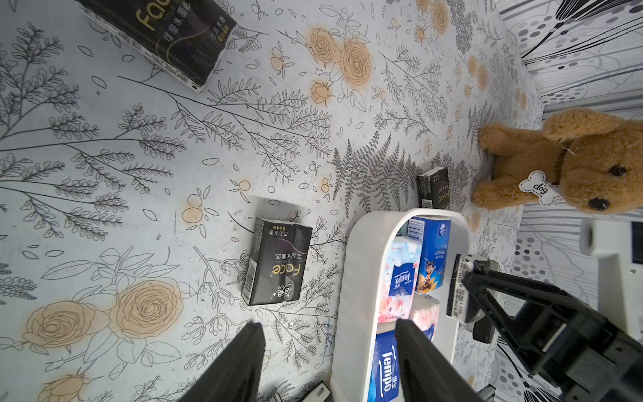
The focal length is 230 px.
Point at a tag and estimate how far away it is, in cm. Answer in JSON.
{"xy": [537, 186], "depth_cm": 35.9}
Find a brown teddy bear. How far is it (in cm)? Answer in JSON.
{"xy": [586, 148], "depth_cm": 30.9}
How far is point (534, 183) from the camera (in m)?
0.36
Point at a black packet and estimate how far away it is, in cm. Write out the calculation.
Position in the image: (280, 239)
Edges: (269, 303), (284, 221)
Apparent size = sqrt((284 - 269)^2 + (303 - 221)^2) = 83 px
Actual size: about 6.3 cm
Depth = focal length * actual size / apparent size = 230 * 6.3 / 83 = 17.5 cm
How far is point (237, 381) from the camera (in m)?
0.07
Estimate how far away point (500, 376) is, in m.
0.65
